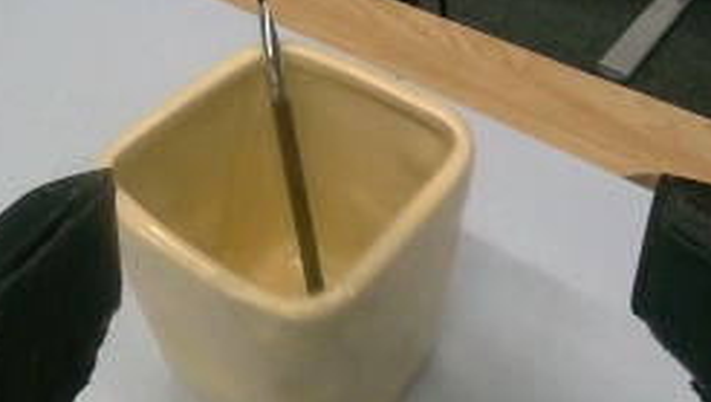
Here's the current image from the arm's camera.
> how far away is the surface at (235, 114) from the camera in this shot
Roughly 0.20 m from the viewpoint.
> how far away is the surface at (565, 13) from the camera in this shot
Roughly 1.57 m from the viewpoint.
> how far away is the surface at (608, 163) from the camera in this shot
Roughly 0.35 m from the viewpoint.
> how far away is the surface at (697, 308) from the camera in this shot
Roughly 0.09 m from the viewpoint.
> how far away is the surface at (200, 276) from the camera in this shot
Roughly 0.14 m from the viewpoint.
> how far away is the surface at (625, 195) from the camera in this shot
Roughly 0.31 m from the viewpoint.
